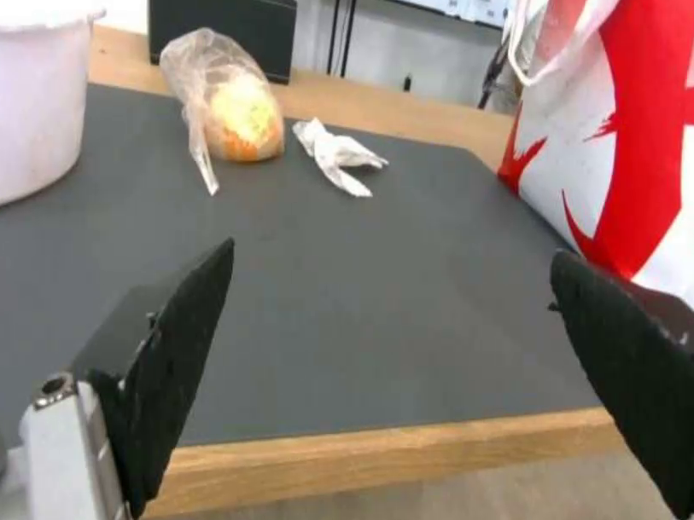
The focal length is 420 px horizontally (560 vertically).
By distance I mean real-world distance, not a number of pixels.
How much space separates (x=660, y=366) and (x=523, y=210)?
1.422ft

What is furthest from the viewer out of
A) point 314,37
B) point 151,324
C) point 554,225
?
point 314,37

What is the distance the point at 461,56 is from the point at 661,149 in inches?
138.91

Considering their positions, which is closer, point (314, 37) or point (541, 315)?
point (541, 315)

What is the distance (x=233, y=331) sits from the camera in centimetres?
22.9

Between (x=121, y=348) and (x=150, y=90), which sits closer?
(x=121, y=348)

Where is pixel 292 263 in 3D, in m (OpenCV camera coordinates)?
(-0.038, 0.002, 0.290)

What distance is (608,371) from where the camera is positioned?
0.098m

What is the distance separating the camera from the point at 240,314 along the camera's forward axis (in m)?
0.240

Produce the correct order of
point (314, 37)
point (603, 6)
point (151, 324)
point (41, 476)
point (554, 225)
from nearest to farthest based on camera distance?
point (41, 476)
point (151, 324)
point (603, 6)
point (554, 225)
point (314, 37)

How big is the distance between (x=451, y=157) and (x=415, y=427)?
16.33 inches

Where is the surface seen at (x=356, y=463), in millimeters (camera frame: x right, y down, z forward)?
(5, 72, 193)

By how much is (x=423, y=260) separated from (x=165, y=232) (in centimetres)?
19.5

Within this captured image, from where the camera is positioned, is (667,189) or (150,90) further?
(150,90)

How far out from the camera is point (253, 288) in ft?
0.854

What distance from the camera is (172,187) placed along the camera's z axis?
319 millimetres

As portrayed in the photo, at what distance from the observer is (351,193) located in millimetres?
395

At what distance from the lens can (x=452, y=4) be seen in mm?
3097

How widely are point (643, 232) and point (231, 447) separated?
13.04 inches

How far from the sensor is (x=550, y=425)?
0.234 metres

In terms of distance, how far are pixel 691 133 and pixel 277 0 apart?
0.496 meters

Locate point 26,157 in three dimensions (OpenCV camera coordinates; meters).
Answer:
(-0.194, -0.047, 0.254)

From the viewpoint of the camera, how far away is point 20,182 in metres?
0.257
